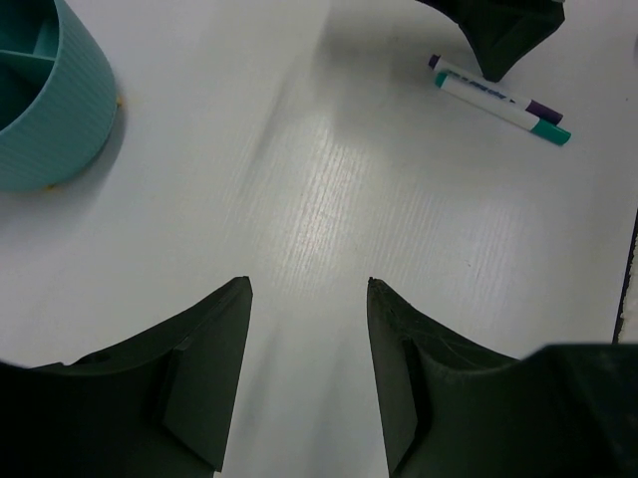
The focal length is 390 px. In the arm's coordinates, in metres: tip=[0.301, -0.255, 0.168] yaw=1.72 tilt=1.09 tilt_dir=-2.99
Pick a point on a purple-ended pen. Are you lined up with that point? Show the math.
Purple-ended pen: at (437, 64)
Where the gripper would land, going straight down: (317, 307)
Gap right in the picture ≈ 0.107 m
Gap up in the picture ≈ 0.209 m
Picture right, in the arm's axes = (cos(yaw), sin(yaw)) = (cos(1.72), sin(1.72)) = (-0.149, 0.989)
Picture up, in the arm's axes = (-sin(yaw), cos(yaw)) = (-0.989, -0.149)
Move = gap right × picture right + gap up × picture up = 0.107 × (-0.149, 0.989) + 0.209 × (-0.989, -0.149) = (-0.223, 0.075) m
New position = tip + move = (0.301, -0.255) + (-0.223, 0.075) = (0.078, -0.180) m
Length of the move = √((-0.223)² + 0.075²) = 0.235 m
Lined up (within 0.02 m)? 0.235 ≥ 0.02, so no
